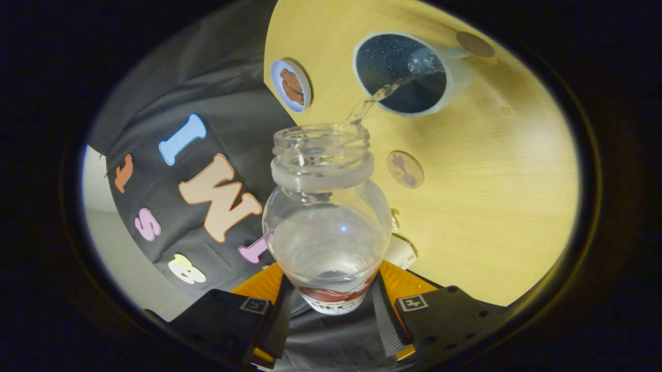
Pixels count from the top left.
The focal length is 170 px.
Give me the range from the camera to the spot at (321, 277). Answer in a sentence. The camera is 7.4 cm from the spot at (321, 277).
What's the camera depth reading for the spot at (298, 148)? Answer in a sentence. Its depth is about 6.3 cm.
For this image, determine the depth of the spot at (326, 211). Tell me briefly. Somewhere near 7.2 cm.
